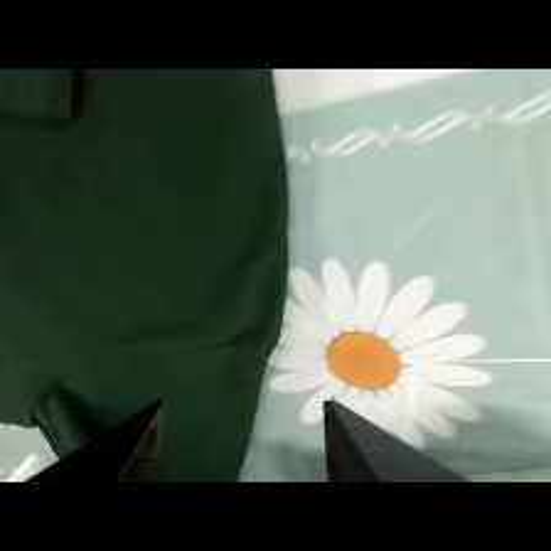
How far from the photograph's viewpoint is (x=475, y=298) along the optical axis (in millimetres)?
270

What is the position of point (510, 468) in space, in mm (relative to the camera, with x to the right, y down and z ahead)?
(151, 91, 316)

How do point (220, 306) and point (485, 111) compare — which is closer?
point (485, 111)

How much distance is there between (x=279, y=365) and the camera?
0.334 m

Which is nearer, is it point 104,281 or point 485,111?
point 485,111

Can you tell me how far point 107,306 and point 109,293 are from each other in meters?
0.010

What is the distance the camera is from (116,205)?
0.308 m

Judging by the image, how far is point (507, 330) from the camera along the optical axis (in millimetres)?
273

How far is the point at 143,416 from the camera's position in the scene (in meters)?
0.176

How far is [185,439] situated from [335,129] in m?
0.240

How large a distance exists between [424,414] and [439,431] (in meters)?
0.014

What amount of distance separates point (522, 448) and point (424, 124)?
0.184 metres

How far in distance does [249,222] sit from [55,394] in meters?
0.220

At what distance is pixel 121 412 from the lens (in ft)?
1.336

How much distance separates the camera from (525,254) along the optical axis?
252 mm

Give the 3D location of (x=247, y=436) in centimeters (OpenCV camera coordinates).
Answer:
(0.5, 8.7, 37.6)

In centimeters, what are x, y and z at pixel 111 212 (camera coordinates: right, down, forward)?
(-7.1, -5.2, 31.2)

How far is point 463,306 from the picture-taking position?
274mm

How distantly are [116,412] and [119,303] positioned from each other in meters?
0.102

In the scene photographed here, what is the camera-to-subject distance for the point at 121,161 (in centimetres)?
29.3
